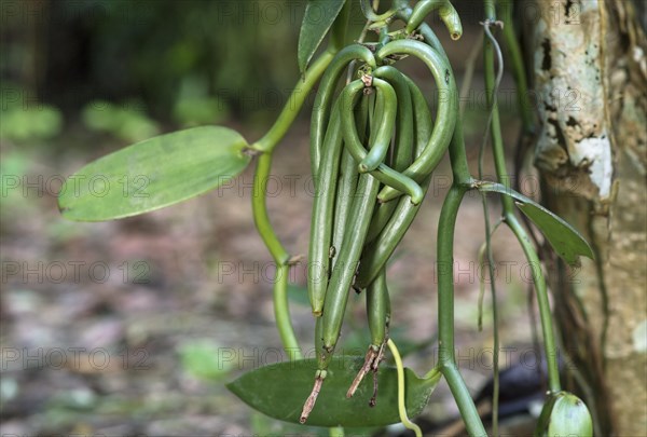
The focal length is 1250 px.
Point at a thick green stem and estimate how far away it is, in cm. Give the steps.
Position in the image: (275, 255)
Opposite edges: (260, 155), (294, 358)
Span in pixels = sqrt((294 - 260)^2 + (358 - 155)^2) = 206 px
True span: about 14.5 cm
Depth = focal length * true span / span in pixels = 1250 * 14.5 / 206 = 88.0 cm
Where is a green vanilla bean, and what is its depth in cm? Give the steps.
Position in the image: (325, 216)
Opposite edges: (314, 313), (338, 99)
Span in pixels = sqrt((338 - 314)^2 + (313 - 99)^2) = 215 px
True span: about 12.6 cm
Depth = focal length * true span / span in pixels = 1250 * 12.6 / 215 = 73.3 cm
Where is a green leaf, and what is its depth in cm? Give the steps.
Position in the image: (331, 401)
Opposite edges: (228, 386), (430, 395)
Span in pixels = sqrt((430 - 228)^2 + (395 - 386)^2) = 202 px
True span: about 13.2 cm
Depth = focal length * true span / span in pixels = 1250 * 13.2 / 202 = 81.7 cm
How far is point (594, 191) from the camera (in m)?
0.909
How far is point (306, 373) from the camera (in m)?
0.807
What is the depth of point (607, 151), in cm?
89.8
